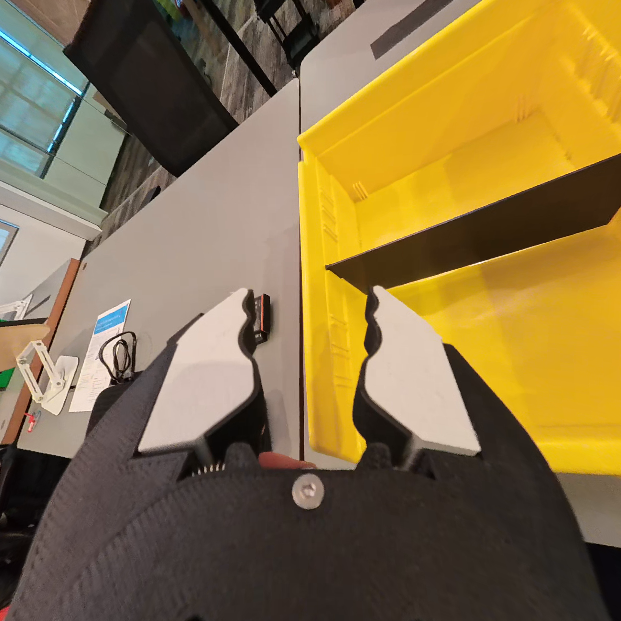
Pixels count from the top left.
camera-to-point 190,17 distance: 433.0 cm.
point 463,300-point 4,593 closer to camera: Point 463,300.
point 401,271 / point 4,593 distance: 161.0 cm.
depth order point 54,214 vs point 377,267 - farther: Point 54,214.
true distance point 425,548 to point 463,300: 21.8 cm.
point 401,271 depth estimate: 23.3 cm.
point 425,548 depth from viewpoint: 4.2 cm.
